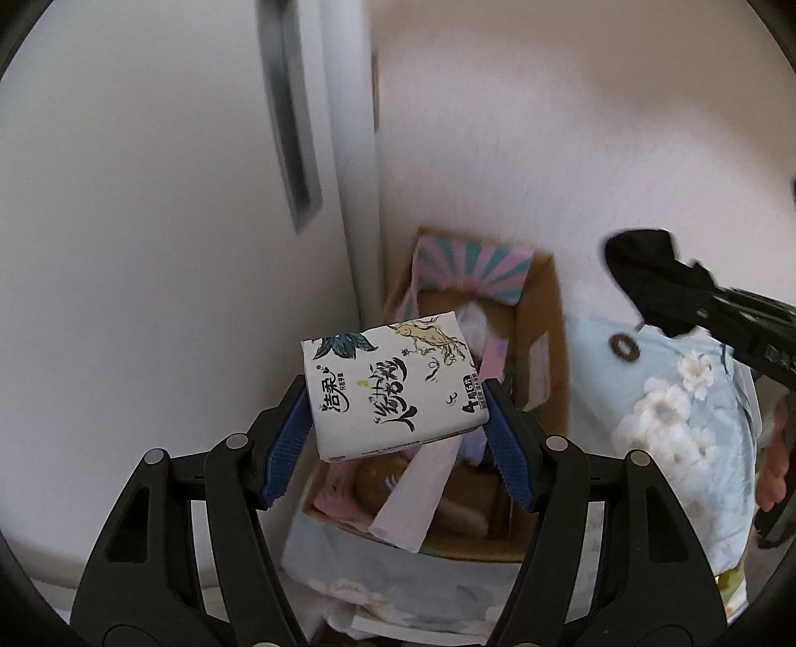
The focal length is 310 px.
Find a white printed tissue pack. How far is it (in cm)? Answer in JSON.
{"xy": [391, 387], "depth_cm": 10.6}
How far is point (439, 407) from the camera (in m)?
0.102
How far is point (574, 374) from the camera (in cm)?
38.8
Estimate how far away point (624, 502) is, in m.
0.051
